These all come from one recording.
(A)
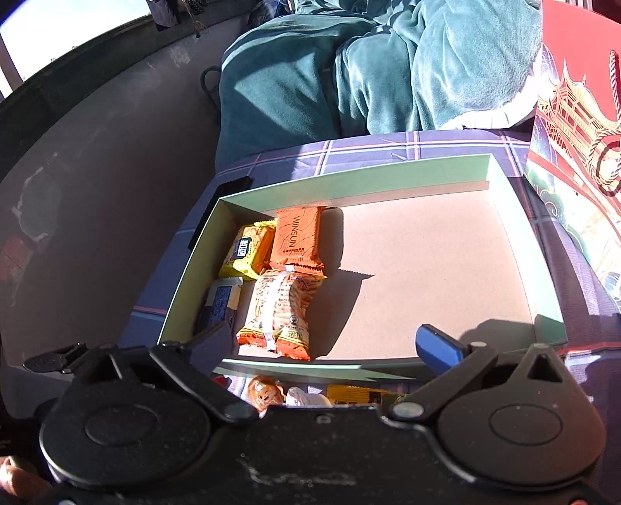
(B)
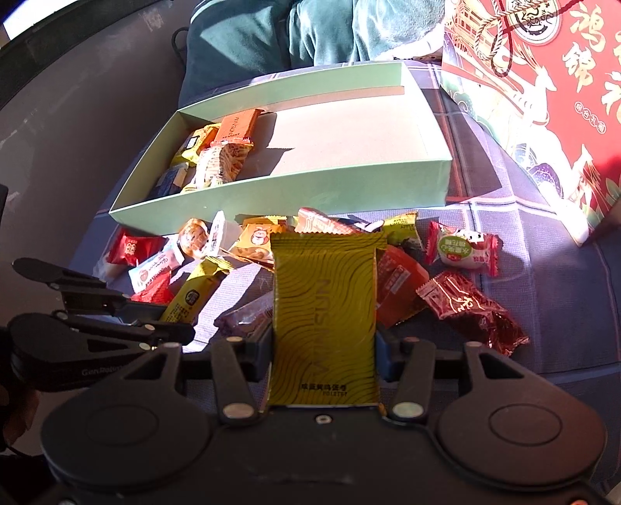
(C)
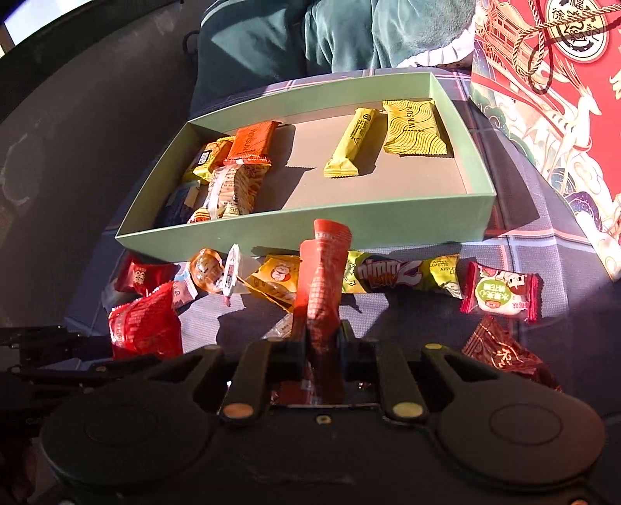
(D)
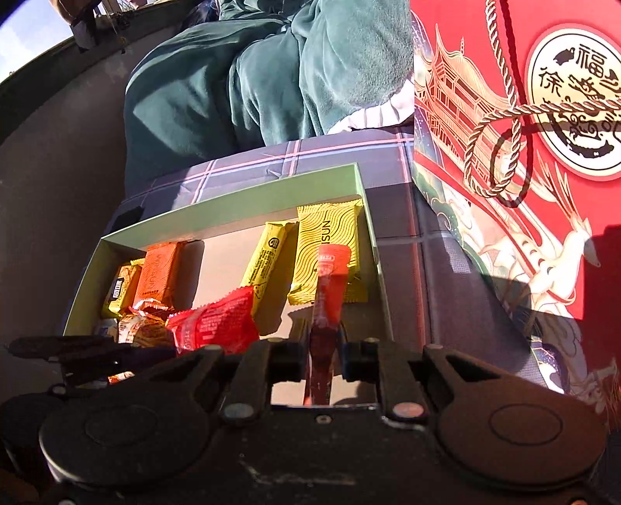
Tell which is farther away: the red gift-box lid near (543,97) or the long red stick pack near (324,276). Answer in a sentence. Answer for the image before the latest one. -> Between the red gift-box lid near (543,97) and the long red stick pack near (324,276), the one lying at greater depth is the red gift-box lid.
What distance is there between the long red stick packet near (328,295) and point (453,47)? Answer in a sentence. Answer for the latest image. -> From the long red stick packet near (328,295) to point (453,47) it is 18.4 cm.
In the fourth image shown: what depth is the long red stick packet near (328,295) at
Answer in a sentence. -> Relative to the camera, the long red stick packet near (328,295) sits at a depth of 13.4 cm.
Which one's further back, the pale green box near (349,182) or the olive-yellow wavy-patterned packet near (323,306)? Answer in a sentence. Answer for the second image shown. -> Given the pale green box near (349,182) and the olive-yellow wavy-patterned packet near (323,306), the farther one from the lens is the pale green box.
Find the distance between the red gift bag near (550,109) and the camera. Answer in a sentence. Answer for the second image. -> The depth of the red gift bag near (550,109) is 18.6 cm.
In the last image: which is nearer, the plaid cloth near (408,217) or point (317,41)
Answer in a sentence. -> When the plaid cloth near (408,217) and point (317,41) are compared by distance to the camera, the closer is the plaid cloth near (408,217).
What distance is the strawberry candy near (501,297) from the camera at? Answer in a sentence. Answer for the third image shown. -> From where the picture was taken, the strawberry candy near (501,297) is about 18.3 cm away.
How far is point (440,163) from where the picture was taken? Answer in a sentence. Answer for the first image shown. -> Relative to the camera, point (440,163) sits at a depth of 31.5 cm.
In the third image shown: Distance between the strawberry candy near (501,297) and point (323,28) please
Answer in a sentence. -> distance from the strawberry candy near (501,297) to point (323,28) is roughly 62.8 cm
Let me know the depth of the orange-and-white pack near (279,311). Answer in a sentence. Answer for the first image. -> The camera sees the orange-and-white pack near (279,311) at a depth of 26.7 cm.
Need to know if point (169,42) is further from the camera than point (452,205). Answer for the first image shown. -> yes
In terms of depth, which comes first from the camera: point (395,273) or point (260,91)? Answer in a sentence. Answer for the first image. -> Of point (395,273) and point (260,91), the lower depth value goes to point (395,273).
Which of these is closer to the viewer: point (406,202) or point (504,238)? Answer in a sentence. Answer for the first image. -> Depth-wise, of point (406,202) and point (504,238), the nearer is point (504,238).
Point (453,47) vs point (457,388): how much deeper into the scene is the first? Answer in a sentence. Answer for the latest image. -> The front-to-back separation from point (457,388) back to point (453,47) is 8.6 cm.
